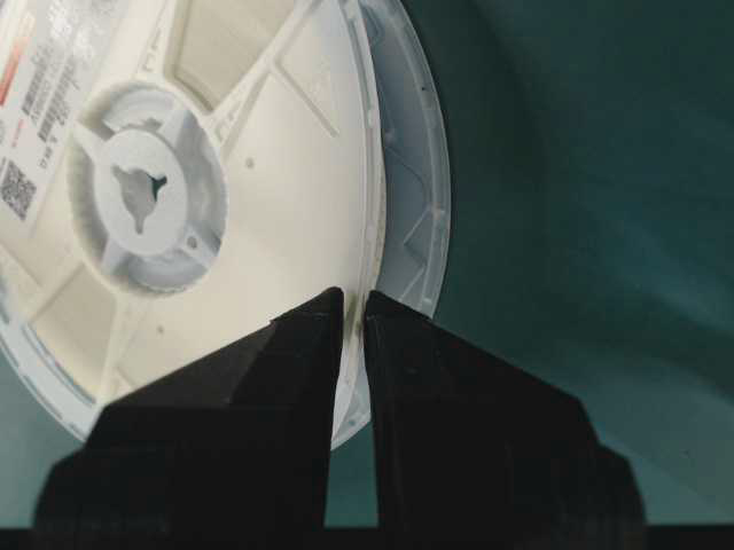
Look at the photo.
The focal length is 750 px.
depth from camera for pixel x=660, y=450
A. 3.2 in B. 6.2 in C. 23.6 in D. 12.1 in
B
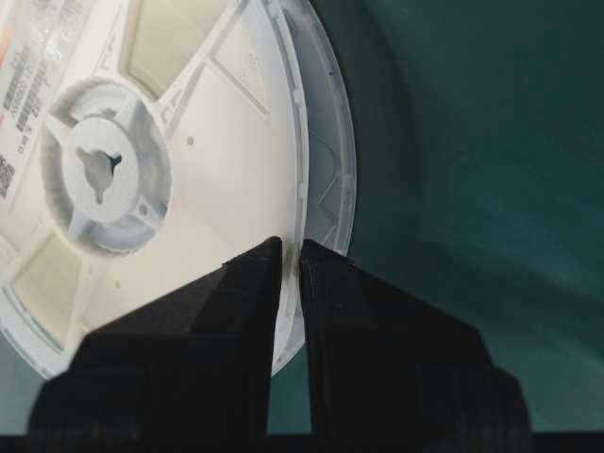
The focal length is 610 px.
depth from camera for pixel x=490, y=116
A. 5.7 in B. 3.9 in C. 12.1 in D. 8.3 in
A
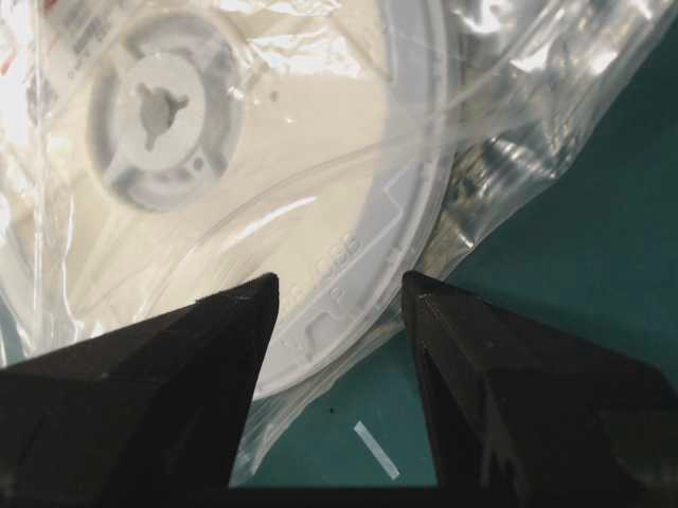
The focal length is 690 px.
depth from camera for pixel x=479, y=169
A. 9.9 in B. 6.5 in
B
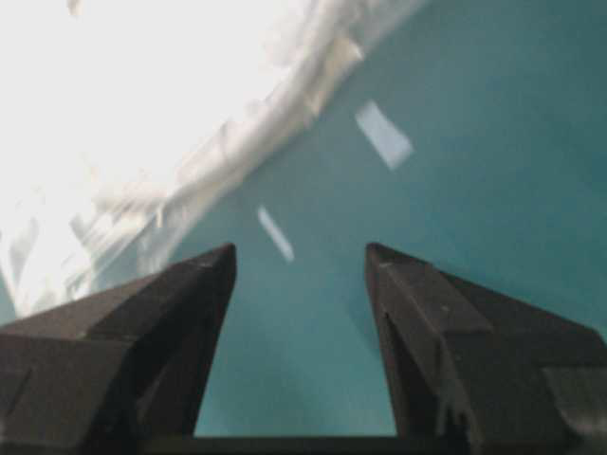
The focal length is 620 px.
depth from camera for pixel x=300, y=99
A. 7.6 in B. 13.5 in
A
